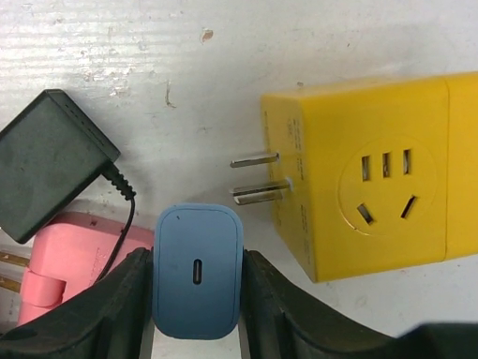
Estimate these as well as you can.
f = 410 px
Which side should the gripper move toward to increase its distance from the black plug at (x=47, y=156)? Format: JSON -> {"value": "right"}
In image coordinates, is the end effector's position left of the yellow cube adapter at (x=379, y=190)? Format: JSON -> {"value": true}
